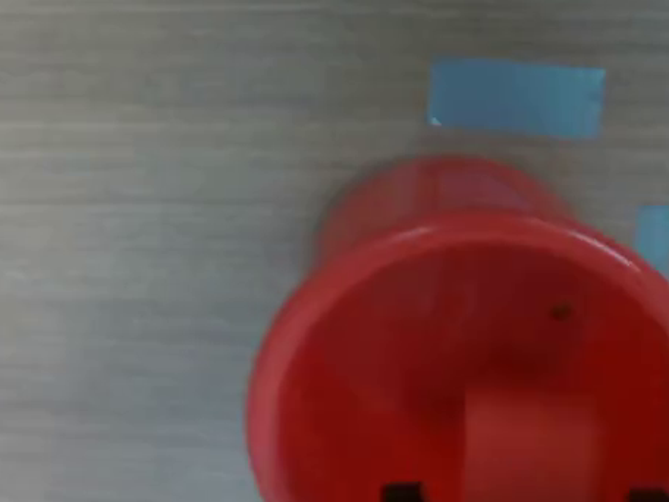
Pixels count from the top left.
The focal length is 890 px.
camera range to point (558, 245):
0.166 meters
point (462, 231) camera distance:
0.166 meters
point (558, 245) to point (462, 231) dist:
0.018 meters
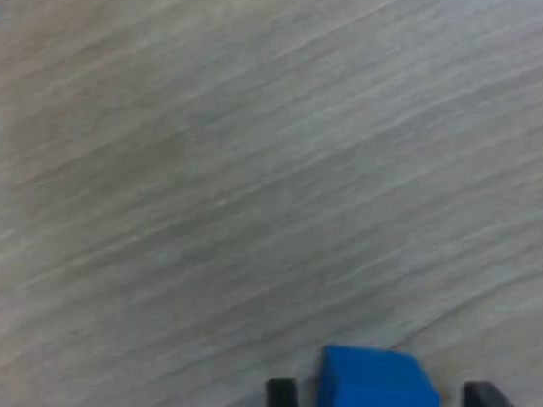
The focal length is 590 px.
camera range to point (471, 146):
0.163 meters
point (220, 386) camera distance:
0.172 meters
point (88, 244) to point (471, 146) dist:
0.108 meters
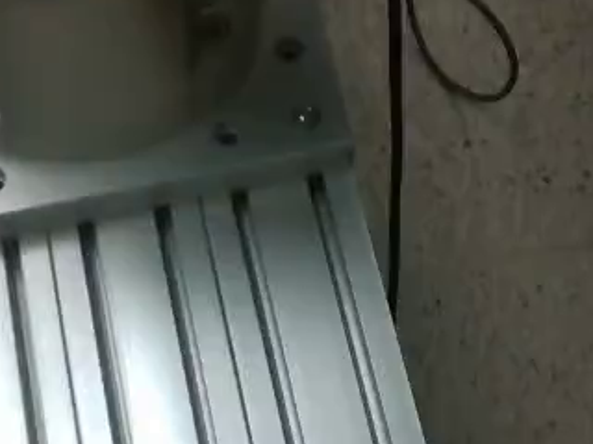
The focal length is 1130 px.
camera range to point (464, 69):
1.374 meters
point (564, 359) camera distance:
1.222 meters
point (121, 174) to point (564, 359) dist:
0.892 meters
